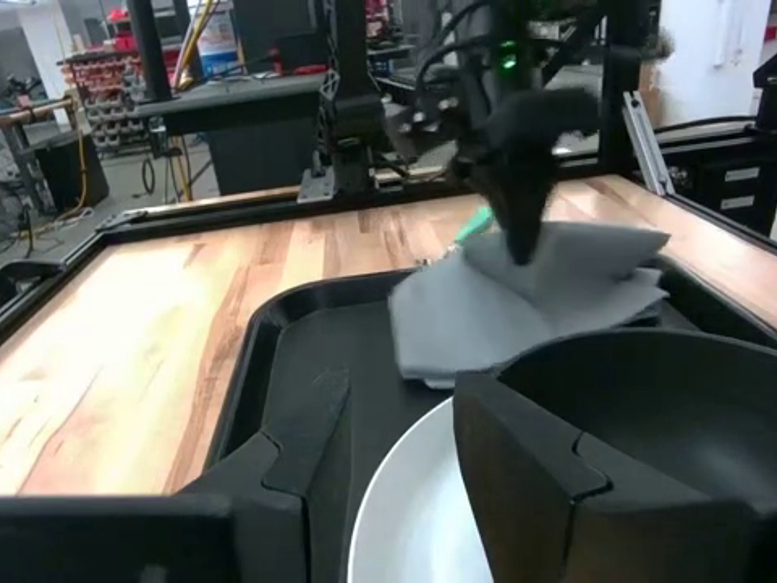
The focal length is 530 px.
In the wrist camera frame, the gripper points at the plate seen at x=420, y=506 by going down.
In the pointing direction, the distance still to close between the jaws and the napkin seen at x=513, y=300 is 10.8 inches.
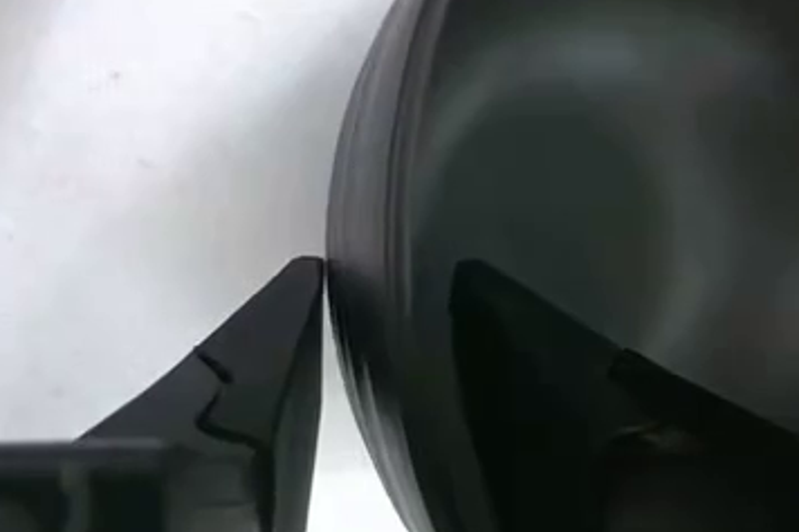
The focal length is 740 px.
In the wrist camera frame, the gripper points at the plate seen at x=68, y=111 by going up.
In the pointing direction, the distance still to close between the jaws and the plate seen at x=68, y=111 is 1.1 inches.
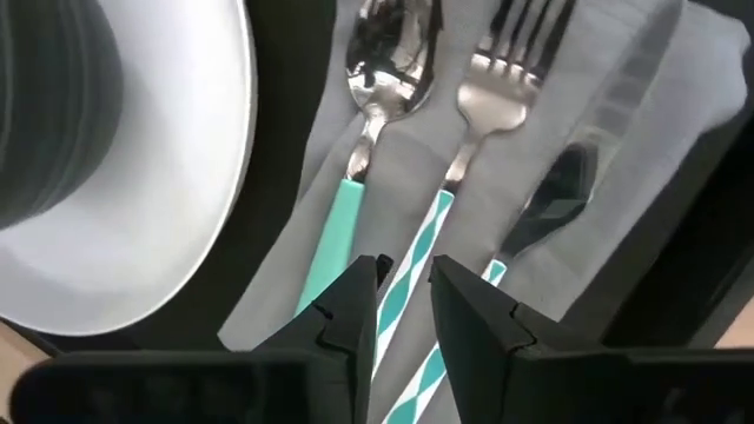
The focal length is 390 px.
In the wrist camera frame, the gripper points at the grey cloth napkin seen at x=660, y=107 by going up.
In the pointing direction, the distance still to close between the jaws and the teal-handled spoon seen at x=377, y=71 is 2.9 inches.
